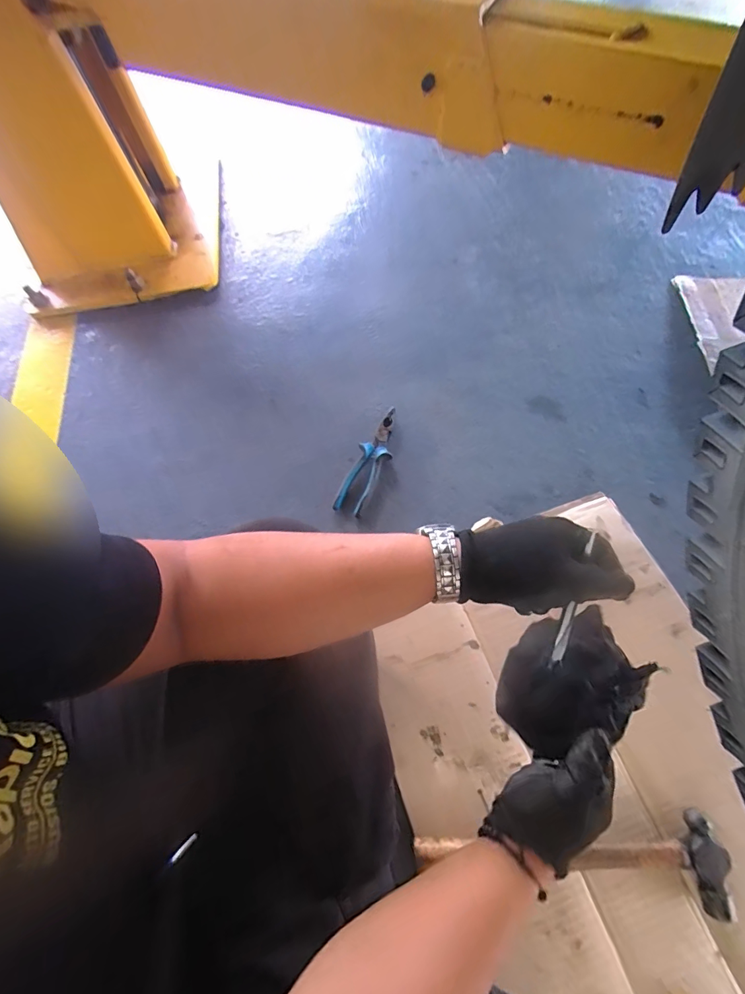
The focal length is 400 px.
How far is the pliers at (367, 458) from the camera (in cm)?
66.3
